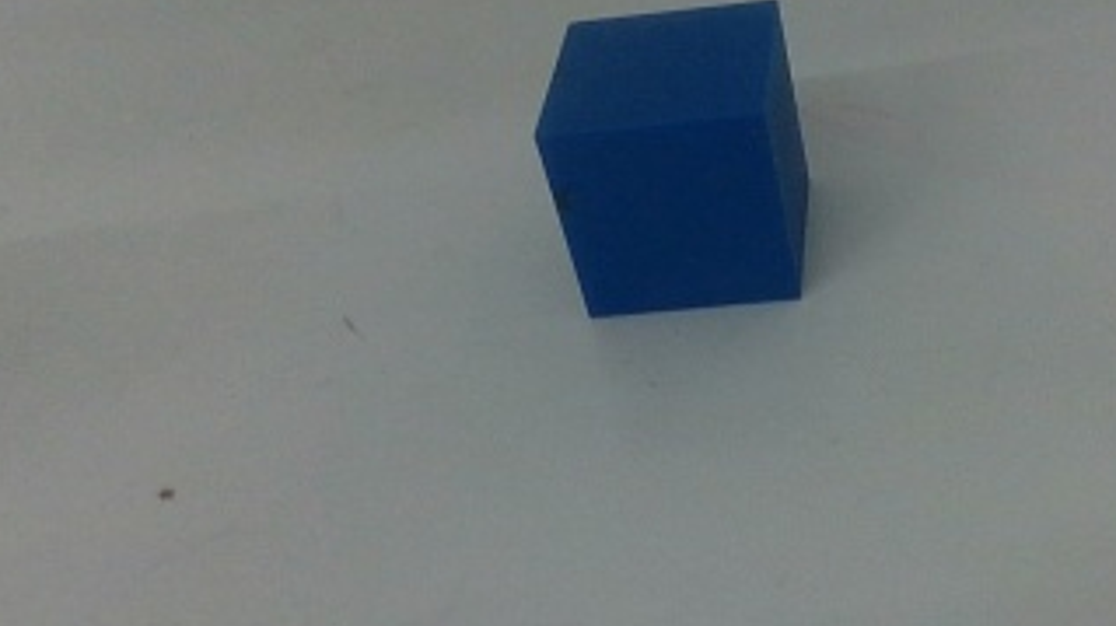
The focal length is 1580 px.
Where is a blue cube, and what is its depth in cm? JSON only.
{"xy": [669, 134], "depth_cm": 33.3}
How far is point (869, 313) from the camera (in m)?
0.353
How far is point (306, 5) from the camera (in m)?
0.540
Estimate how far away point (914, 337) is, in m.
0.343
